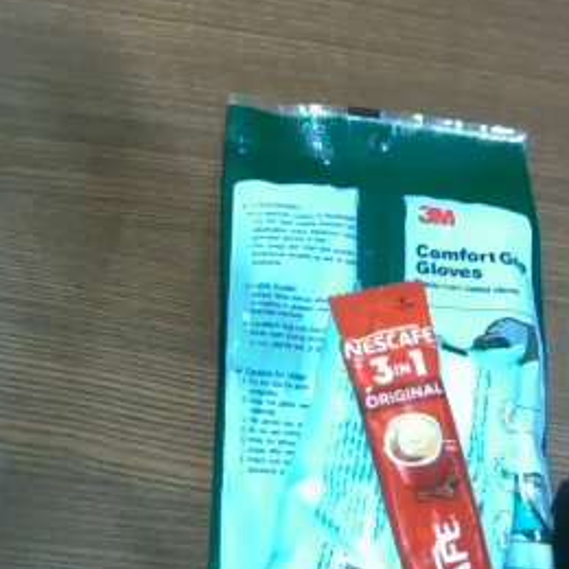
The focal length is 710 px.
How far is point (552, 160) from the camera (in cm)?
32.8
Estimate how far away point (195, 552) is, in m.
0.257
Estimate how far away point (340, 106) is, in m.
0.326
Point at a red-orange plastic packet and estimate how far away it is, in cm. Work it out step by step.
Pixel: (381, 314)
Edges: (381, 481), (464, 461)
Apparent size = sqrt((464 - 381)^2 + (481 - 461)^2) = 85 px
Real size: about 2.7 cm
Depth = focal length * real size / apparent size = 710 * 2.7 / 85 = 22.6 cm
